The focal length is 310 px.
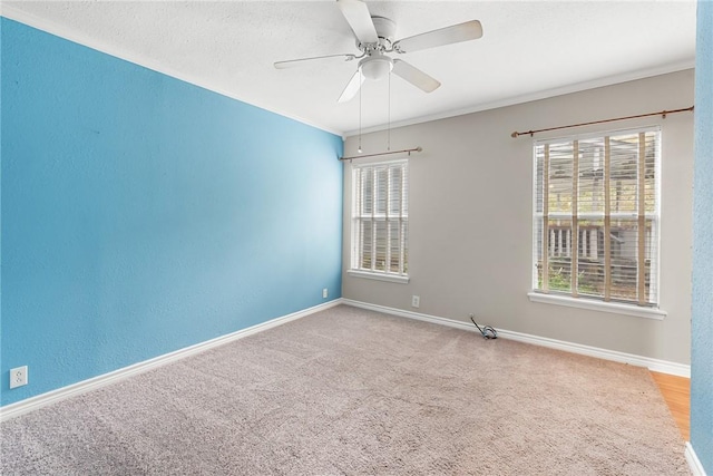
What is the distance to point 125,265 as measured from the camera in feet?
8.13

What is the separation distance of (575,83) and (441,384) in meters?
2.97

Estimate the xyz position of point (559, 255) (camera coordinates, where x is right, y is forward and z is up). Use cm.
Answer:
(204, 315, -18)

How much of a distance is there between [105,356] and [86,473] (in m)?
1.05

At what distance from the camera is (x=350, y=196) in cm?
465

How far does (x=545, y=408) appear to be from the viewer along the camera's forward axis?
2.10 meters

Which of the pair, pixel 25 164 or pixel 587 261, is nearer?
pixel 25 164

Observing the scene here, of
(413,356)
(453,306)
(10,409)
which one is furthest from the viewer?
(453,306)

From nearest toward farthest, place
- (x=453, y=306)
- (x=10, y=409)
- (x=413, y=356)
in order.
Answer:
(x=10, y=409) → (x=413, y=356) → (x=453, y=306)

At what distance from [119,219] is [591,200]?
13.5 ft

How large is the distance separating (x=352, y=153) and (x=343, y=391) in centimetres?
330

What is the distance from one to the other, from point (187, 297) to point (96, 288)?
70cm

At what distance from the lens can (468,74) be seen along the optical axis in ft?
9.14

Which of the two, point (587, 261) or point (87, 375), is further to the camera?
point (587, 261)

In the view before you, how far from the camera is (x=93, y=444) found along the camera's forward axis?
1730 mm

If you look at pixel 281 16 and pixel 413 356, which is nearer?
pixel 281 16

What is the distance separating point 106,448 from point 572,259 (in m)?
3.84

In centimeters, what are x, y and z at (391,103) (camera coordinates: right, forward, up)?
(39, 346, 149)

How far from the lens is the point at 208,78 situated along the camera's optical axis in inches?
114

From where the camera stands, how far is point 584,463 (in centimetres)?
162

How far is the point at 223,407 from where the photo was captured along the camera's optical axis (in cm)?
209

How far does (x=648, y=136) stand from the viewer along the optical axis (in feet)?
8.97

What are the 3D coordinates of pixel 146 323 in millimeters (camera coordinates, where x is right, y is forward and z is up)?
(-1745, 2607, -713)
